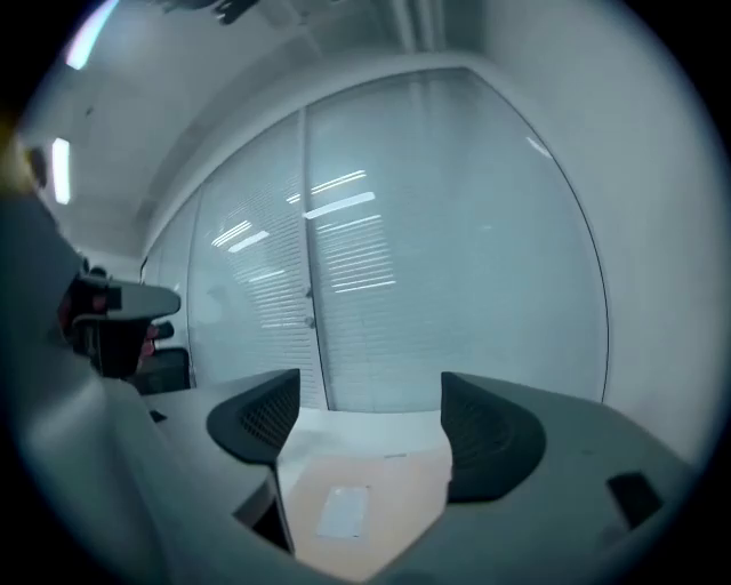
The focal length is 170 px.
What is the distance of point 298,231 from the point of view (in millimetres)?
678

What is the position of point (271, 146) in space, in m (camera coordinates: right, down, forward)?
(-0.624, -0.938, 0.848)

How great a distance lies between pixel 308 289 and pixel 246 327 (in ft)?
1.420

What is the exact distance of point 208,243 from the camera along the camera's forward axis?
93.3 centimetres

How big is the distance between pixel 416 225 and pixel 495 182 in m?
0.357

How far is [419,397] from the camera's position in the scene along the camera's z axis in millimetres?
483

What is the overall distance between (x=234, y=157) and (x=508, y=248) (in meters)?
1.904

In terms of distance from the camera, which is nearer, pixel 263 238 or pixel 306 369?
pixel 306 369

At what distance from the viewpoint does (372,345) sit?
1.793 feet

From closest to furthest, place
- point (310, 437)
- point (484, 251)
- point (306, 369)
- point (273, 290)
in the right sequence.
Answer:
point (310, 437) < point (484, 251) < point (306, 369) < point (273, 290)

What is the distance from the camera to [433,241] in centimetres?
53.0

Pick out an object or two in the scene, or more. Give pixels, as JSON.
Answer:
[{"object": "package", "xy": [368, 503]}]

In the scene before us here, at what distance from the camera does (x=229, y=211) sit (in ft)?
2.918

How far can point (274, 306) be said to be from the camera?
2.238 ft

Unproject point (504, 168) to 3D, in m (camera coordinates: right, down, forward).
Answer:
(0.529, -0.468, 0.474)

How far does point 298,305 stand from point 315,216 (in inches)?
14.53

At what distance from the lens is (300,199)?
0.695 m

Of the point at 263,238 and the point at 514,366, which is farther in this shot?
the point at 263,238
